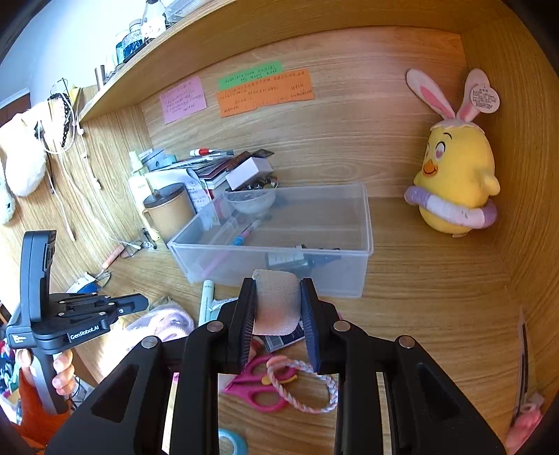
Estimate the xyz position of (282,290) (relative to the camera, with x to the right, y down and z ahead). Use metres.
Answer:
(0.004, 0.032, 0.115)

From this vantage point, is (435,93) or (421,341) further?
(435,93)

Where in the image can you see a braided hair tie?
(314,389)

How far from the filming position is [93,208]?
0.373 m

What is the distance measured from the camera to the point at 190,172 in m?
0.375

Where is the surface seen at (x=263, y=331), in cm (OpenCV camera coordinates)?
(-0.7, 5.5, 11.2)

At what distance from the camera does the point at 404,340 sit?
0.064 m

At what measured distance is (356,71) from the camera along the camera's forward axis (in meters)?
0.284

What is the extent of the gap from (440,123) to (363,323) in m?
0.306

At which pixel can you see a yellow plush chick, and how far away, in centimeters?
(458, 182), 20.1 centimeters

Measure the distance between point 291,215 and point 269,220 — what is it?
47 millimetres

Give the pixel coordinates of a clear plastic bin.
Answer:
[340, 271]

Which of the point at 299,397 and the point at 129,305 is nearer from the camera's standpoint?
the point at 299,397

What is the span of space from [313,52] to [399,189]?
12.38 inches

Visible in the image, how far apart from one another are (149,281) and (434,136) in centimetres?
53.2

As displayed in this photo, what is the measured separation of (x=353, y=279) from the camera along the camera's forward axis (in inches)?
8.44

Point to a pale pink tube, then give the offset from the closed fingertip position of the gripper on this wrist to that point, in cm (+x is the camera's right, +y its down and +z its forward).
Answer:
[276,301], offset (-0.1, 0.0, -1.8)

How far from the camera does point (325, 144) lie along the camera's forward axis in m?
0.390

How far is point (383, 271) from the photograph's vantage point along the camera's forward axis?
25.2 centimetres

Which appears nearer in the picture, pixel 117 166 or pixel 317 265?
pixel 317 265

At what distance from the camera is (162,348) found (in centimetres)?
6.7
